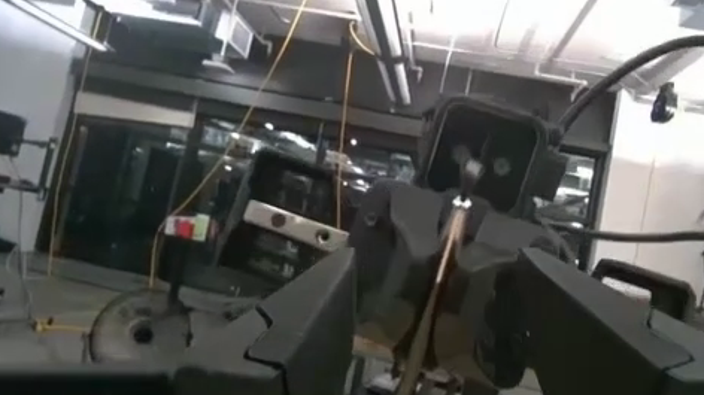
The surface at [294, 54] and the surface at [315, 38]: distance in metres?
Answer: 0.28
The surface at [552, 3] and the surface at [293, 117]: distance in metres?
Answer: 2.65
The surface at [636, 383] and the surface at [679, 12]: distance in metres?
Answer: 3.24
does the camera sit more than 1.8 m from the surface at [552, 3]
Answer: yes
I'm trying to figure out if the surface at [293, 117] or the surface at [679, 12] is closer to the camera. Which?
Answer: surface at [679, 12]
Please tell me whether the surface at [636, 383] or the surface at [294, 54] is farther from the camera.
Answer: surface at [294, 54]
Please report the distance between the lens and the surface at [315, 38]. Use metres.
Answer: 4.88
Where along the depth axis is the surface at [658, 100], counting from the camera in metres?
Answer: 4.01
